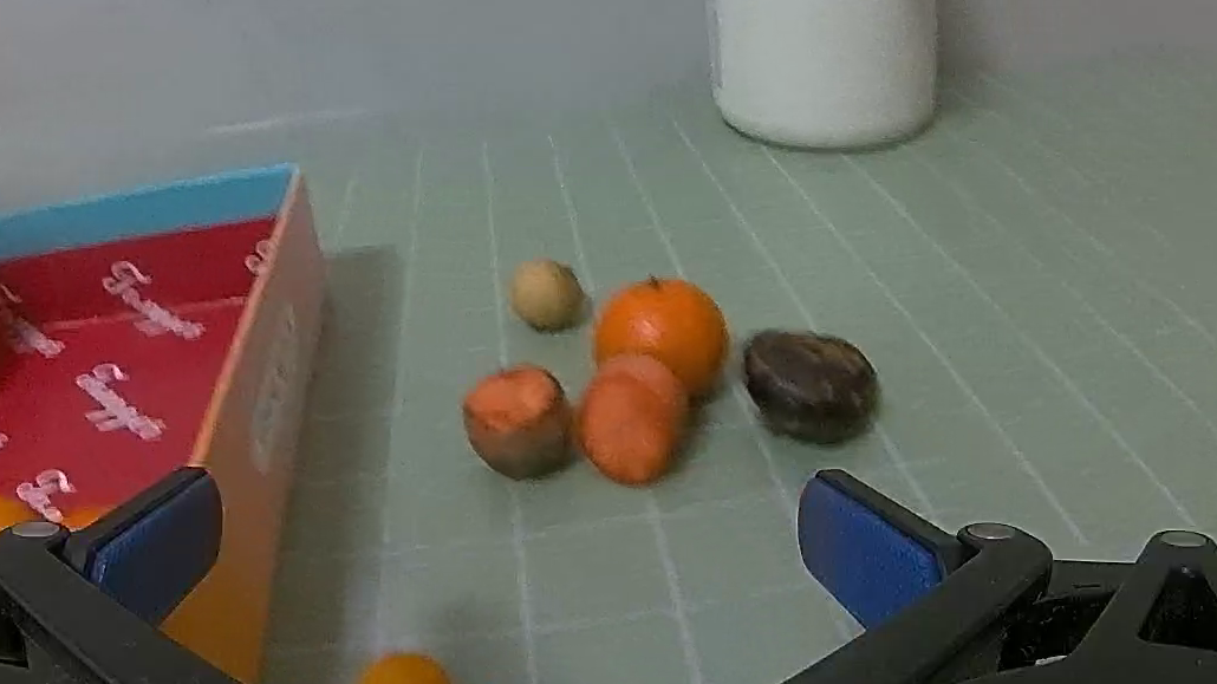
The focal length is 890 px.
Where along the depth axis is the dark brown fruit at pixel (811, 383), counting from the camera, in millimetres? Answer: I'd say 244 mm.
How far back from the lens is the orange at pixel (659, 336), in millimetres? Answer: That's 266 mm.
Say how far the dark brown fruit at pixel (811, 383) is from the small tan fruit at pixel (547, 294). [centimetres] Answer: Looks like 11 cm.
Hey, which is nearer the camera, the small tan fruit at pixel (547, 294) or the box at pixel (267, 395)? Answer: The box is nearer the lens.
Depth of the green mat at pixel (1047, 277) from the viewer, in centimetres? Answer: 31 cm from the camera.
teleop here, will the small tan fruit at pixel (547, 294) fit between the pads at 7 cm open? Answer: yes
